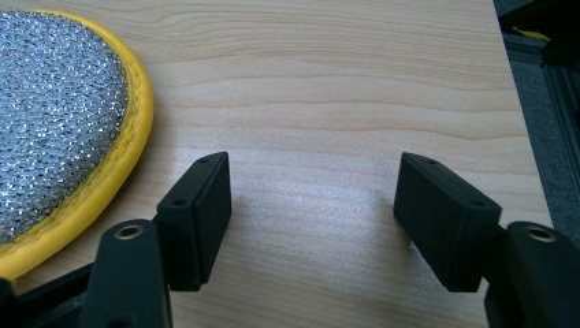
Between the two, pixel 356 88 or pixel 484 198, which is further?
pixel 356 88

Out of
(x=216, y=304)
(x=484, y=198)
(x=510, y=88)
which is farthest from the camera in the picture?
(x=510, y=88)

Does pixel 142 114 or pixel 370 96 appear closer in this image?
pixel 142 114

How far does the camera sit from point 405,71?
0.141 m

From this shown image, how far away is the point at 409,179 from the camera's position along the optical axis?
0.087m

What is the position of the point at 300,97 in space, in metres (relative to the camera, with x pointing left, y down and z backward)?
(-0.005, -0.030, -0.133)

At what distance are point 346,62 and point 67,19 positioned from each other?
11.9cm

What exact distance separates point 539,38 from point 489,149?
121.3cm

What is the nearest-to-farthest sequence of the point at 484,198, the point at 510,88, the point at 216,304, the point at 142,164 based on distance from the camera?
the point at 484,198, the point at 216,304, the point at 142,164, the point at 510,88

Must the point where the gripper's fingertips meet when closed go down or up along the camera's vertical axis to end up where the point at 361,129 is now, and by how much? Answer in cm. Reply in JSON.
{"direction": "up", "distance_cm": 2.3}

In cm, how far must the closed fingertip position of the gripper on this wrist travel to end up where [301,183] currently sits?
0.4

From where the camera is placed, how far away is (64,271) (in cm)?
9.7

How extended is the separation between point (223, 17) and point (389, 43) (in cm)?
8.9

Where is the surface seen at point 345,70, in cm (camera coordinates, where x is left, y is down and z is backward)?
(-2.7, -4.5, -14.1)

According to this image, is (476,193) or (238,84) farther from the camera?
(238,84)

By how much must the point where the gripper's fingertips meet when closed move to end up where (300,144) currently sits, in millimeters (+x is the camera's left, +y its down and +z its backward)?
(4, -17, -9)

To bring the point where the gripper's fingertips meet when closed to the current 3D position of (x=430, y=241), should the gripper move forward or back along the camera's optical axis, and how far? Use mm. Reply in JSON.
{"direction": "back", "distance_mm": 35}

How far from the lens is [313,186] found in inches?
4.45

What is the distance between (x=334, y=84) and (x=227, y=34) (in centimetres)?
6.3

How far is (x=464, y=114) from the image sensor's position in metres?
0.130

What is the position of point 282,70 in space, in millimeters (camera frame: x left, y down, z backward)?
(3, -45, -141)

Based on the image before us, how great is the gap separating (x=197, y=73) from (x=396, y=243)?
113 millimetres

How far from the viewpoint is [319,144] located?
0.122 meters

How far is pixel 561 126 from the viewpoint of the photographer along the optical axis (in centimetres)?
81.1

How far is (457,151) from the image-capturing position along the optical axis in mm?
121

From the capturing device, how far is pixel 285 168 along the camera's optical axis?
116mm

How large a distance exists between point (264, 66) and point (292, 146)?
0.047 meters
